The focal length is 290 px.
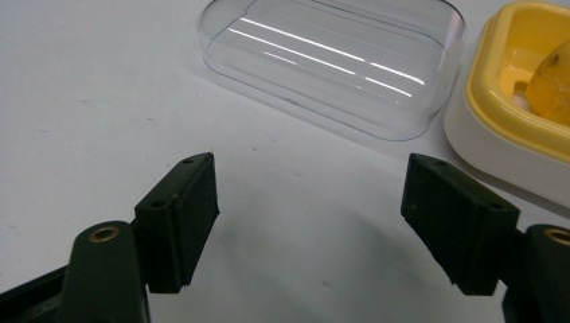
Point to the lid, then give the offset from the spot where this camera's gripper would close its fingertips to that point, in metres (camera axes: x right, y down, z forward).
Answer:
(330, 63), offset (0.017, -0.064, 0.053)

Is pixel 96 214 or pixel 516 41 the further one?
pixel 516 41

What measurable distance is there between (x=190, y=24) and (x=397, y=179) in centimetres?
15.3

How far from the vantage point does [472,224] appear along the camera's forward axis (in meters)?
0.067

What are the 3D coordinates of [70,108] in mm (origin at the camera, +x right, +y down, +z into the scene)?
(-105, -27, 142)

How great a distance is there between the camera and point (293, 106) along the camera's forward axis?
0.147 m

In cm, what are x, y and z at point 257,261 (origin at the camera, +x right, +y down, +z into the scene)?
(-1.0, 3.6, 10.6)

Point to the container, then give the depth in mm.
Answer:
[516,106], 100 mm

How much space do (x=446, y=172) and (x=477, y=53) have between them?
0.253 feet

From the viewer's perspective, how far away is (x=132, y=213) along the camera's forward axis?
4.48 inches

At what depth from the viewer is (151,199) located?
6.7 cm

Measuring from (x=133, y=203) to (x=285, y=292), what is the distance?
69 millimetres

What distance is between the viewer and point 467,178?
0.257 ft

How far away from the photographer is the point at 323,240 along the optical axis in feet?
0.363

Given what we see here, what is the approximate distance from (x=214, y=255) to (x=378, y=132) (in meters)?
0.092

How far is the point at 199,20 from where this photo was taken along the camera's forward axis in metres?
0.184

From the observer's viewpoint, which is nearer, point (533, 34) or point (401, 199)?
point (401, 199)

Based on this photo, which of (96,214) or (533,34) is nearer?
(96,214)

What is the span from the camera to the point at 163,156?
12.9cm
